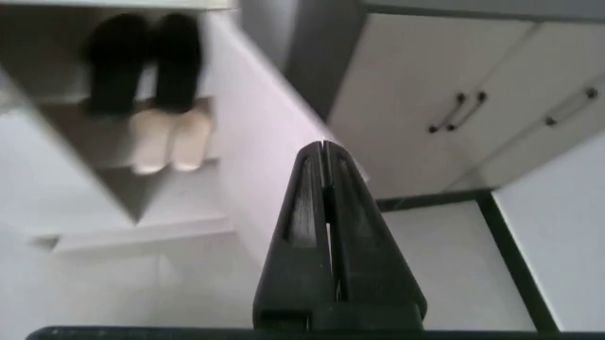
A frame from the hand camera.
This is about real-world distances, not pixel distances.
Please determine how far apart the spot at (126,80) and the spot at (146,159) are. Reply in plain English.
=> Just about 242 mm.
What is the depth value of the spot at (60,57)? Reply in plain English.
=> That's 508 mm.
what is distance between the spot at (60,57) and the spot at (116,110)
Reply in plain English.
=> It comes to 126 mm.
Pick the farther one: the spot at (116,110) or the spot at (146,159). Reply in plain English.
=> That would be the spot at (146,159).
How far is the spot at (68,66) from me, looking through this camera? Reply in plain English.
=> I'd say 517 mm.
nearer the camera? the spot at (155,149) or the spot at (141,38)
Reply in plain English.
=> The spot at (141,38) is nearer the lens.
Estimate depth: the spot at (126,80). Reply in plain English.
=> Looks like 527 mm.
